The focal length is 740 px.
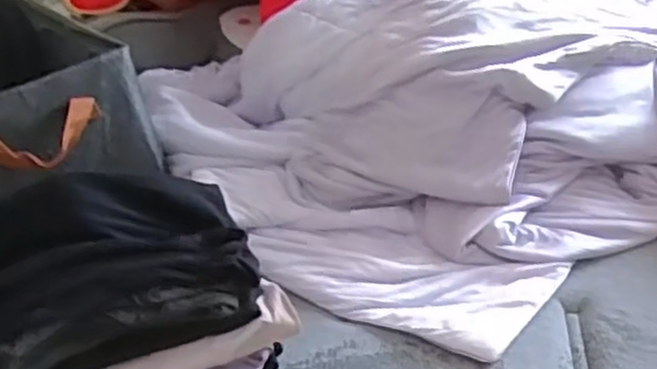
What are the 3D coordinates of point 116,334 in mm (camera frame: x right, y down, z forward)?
(-168, 124, 633)

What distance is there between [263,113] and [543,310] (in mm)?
578

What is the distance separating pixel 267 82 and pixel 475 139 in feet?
1.26

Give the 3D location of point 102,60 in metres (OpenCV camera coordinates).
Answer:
(-0.263, -0.145, 0.983)

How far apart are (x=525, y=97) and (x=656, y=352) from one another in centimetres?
37.1

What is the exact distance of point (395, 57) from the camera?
1.01 meters

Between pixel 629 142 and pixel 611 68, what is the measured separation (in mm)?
106

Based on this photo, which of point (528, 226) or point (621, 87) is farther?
point (621, 87)

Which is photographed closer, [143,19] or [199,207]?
[199,207]

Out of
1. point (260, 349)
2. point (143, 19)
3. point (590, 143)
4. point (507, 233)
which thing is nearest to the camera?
point (260, 349)

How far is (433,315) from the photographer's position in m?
0.77

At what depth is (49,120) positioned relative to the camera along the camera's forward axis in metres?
0.99

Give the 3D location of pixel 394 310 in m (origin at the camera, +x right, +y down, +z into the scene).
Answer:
(0.073, 0.138, 0.805)

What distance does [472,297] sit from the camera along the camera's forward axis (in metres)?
0.81

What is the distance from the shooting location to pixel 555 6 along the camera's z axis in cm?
104.9

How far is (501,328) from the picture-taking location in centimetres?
74.8

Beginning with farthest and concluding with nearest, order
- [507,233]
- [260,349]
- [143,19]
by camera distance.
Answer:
[143,19], [507,233], [260,349]

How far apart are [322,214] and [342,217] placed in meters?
0.03

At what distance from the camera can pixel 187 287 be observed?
26.09 inches

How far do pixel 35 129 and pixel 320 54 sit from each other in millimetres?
407

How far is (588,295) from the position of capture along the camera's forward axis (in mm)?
804

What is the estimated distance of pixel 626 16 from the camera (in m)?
1.15

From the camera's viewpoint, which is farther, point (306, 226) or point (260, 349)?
point (306, 226)
